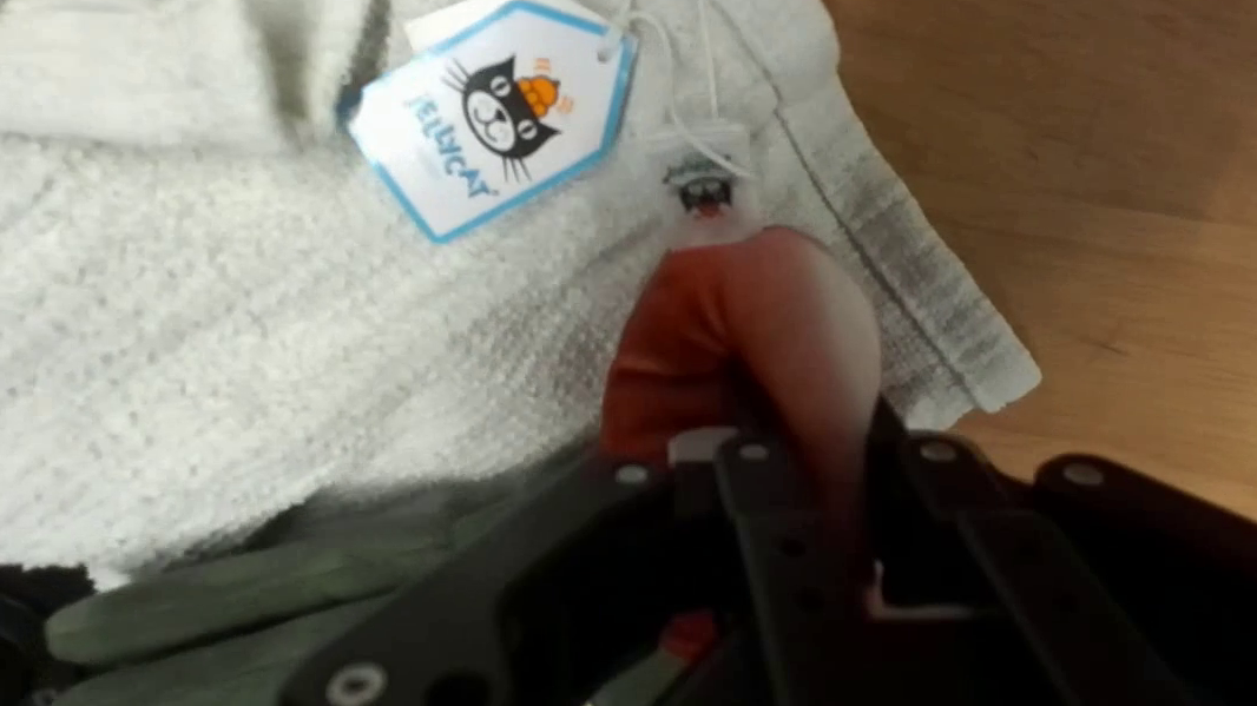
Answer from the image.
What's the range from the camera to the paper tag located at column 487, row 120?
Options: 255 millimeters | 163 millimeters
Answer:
163 millimeters
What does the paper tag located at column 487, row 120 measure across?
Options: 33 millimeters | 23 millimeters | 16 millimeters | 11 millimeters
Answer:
33 millimeters
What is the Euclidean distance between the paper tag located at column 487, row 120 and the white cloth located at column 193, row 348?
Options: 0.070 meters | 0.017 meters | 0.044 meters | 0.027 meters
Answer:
0.070 meters
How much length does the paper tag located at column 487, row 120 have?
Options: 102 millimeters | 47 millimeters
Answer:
47 millimeters
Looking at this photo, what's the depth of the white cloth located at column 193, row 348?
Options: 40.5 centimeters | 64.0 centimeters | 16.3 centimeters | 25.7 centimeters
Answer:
16.3 centimeters
